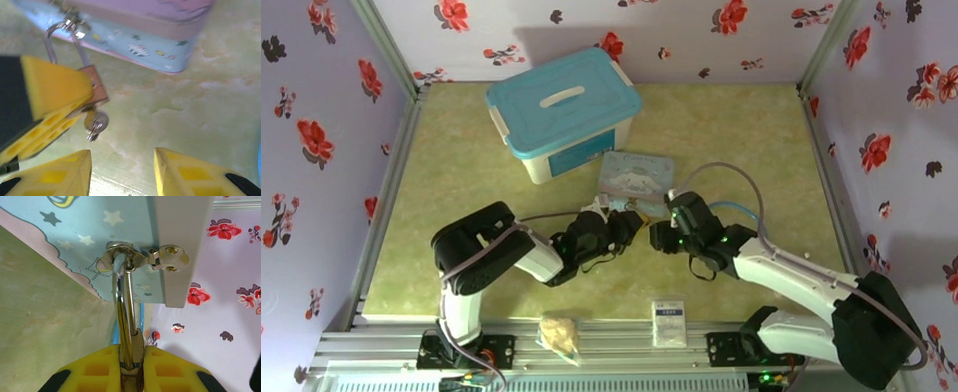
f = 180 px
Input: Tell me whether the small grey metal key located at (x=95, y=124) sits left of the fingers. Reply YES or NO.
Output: YES.
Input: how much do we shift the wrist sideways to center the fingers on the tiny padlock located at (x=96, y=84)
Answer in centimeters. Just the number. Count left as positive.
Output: 1.6
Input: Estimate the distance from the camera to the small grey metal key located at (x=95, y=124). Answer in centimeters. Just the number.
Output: 10.6
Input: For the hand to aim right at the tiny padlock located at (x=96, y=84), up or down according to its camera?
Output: up
